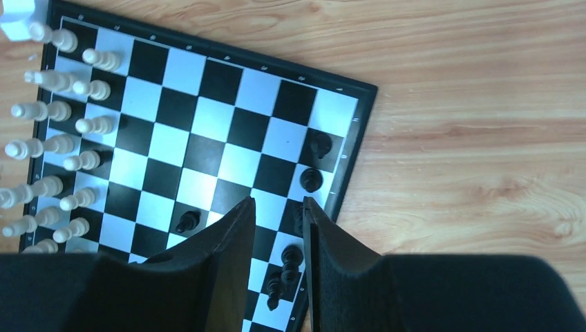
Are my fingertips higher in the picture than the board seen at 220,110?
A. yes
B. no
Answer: B
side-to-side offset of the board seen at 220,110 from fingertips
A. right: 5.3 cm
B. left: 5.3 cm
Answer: B
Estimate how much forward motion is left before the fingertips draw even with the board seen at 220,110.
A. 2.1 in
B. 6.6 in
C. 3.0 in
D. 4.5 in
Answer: D
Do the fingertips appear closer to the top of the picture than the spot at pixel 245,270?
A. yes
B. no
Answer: A
